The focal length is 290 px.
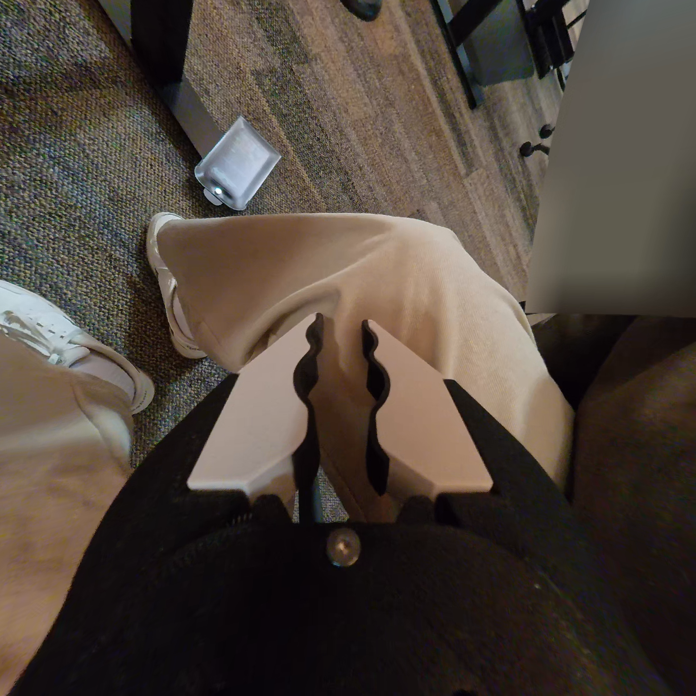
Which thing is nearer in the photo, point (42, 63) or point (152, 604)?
point (152, 604)

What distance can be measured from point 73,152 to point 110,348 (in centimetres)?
35.2

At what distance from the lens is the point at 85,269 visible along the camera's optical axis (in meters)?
0.511

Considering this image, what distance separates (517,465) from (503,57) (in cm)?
228.5

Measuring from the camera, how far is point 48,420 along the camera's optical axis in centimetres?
20.2

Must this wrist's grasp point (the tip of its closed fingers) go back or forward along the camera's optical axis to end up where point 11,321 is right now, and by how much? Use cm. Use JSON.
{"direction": "forward", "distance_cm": 26.4}

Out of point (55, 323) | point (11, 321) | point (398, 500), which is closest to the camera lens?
point (398, 500)

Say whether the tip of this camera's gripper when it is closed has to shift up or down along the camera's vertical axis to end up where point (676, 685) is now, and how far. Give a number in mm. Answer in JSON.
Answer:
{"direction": "down", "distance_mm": 133}

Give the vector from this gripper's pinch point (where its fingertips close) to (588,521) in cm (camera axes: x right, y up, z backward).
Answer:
(13.0, -10.8, -0.6)

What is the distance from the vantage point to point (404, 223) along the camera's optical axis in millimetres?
170

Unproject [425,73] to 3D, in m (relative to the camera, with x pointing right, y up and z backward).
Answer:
(0.303, 1.072, -1.142)

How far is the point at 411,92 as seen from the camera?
1083 millimetres

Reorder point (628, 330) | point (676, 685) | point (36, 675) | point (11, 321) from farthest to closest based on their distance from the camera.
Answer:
point (11, 321), point (628, 330), point (676, 685), point (36, 675)

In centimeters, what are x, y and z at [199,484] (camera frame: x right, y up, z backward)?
(-3.2, -3.0, -6.4)

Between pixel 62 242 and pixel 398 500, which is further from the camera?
pixel 62 242

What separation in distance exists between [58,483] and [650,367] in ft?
1.011

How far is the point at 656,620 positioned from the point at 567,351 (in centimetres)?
11.4

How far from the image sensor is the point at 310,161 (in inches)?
31.51

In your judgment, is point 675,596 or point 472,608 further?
point 675,596

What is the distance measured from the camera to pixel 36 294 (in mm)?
461

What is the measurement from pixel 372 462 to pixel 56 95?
816 millimetres

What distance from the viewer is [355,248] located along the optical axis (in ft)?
0.557

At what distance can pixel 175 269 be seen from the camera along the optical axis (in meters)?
0.254

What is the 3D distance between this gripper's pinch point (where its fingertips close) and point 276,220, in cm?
9.7

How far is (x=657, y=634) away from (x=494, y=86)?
2063 mm

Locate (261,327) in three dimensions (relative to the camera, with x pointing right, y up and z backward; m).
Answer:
(-0.055, 0.013, -0.186)

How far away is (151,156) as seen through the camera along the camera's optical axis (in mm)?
582
